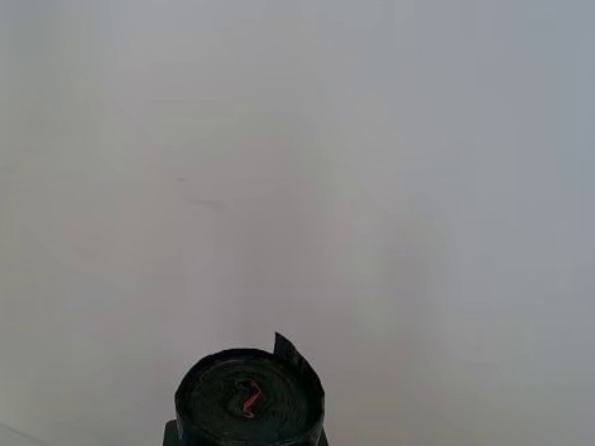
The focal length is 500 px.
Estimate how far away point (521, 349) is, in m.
0.346
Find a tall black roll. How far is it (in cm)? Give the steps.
Pixel: (249, 404)
Opposite edges: (181, 441), (321, 430)
Apparent span = √((321 - 181)² + (441 - 430)²) = 140 px
Actual span ≈ 3.8 cm
Depth = focal length × actual span / apparent span = 500 × 3.8 / 140 = 13.6 cm
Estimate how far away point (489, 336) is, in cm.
35.7
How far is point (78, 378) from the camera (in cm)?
63.8
